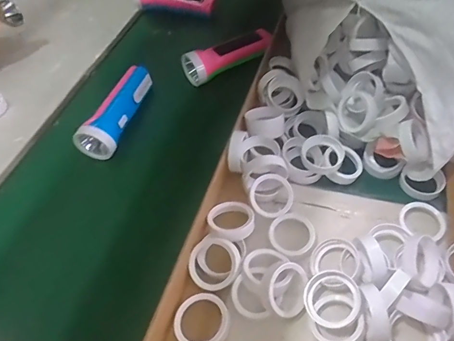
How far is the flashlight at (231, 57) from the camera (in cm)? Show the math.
Edge pixels: (184, 75), (268, 32)
Physical span ~ 15.7 cm
Span in pixels = sqrt((268 - 184)**2 + (75 - 32)**2) = 94 px
Focal length ~ 360 px
Depth = focal length * physical span / span in pixels = 360 * 15.7 / 94 = 60.1 cm
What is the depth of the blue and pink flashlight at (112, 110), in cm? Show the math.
Edge pixels: (150, 75), (84, 154)
Physical span ~ 15.4 cm
Span in pixels = sqrt((150 - 84)**2 + (154 - 75)**2) = 103 px
Depth = focal length * physical span / span in pixels = 360 * 15.4 / 103 = 53.8 cm
